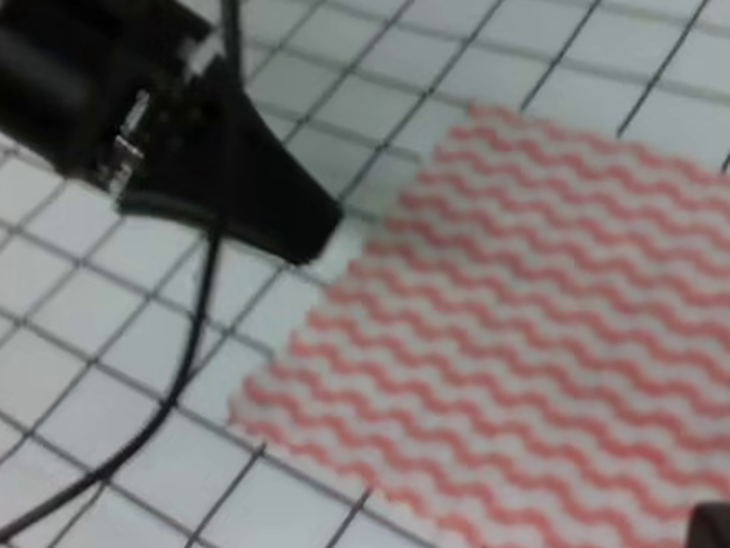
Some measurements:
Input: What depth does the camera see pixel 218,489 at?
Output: Pixel 218,489 has a depth from the camera of 374 millimetres.
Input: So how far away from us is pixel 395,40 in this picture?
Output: In this image, the depth of pixel 395,40 is roughly 517 millimetres.
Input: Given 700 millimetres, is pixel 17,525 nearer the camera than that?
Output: Yep.
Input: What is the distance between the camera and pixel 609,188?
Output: In this image, the depth of pixel 609,188 is roughly 422 millimetres.
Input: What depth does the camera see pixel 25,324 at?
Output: Looking through the camera, pixel 25,324 is about 453 millimetres away.
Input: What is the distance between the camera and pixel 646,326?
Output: Measured from the camera, pixel 646,326 is 376 millimetres away.
